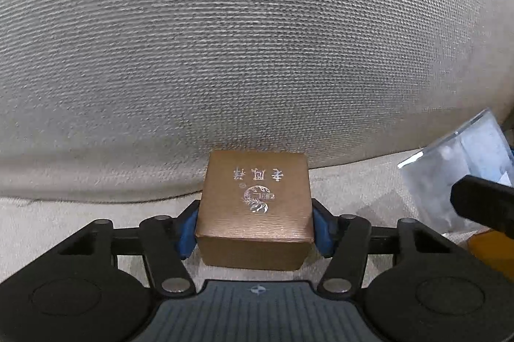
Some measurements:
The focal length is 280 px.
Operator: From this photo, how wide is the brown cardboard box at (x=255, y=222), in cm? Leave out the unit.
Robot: 5.1
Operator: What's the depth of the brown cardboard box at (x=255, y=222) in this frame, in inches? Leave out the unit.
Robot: 4.6
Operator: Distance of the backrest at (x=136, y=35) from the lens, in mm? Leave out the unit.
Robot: 105
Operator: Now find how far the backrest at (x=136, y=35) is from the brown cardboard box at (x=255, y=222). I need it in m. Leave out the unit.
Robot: 0.097
